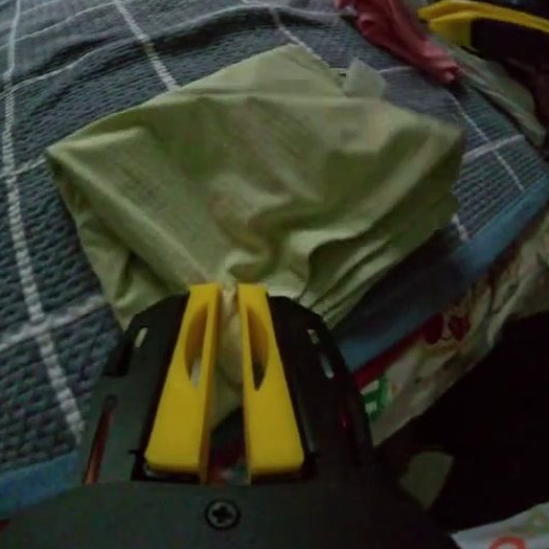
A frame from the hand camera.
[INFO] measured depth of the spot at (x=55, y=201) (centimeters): 22
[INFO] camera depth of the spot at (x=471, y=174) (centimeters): 33
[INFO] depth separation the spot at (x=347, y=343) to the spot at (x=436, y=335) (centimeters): 3
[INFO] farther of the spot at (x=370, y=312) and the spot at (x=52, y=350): spot at (x=370, y=312)
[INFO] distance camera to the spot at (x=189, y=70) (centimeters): 30
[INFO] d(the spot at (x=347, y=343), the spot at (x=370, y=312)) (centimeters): 3
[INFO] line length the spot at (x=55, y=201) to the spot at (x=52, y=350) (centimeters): 14
